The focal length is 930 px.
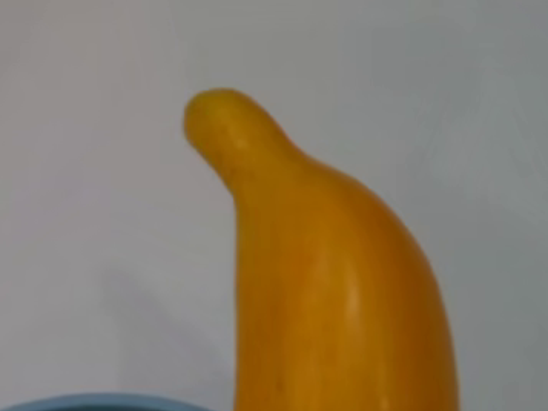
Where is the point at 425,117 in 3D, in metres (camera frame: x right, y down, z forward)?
(0.053, -0.031, 0.335)

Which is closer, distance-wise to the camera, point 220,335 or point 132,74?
point 220,335

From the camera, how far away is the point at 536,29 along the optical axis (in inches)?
13.68

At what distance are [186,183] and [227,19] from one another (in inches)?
3.11

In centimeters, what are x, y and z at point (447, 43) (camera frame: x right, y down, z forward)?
(6.3, -5.9, 35.1)

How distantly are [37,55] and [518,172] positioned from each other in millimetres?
197

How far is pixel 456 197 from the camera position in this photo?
1.032 feet

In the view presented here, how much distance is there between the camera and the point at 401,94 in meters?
0.342

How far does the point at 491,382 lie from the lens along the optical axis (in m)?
0.277

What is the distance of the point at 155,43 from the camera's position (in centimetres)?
37.6

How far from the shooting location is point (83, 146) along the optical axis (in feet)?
1.159

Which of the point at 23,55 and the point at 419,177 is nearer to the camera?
the point at 419,177

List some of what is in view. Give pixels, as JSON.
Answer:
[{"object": "banana", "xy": [340, 385]}]

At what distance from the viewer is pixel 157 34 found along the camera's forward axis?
1.243 ft

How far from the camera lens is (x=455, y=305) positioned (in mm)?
293

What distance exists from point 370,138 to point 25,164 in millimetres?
131

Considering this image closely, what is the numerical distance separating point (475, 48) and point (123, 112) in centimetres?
13.3

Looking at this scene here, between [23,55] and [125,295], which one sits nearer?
[125,295]
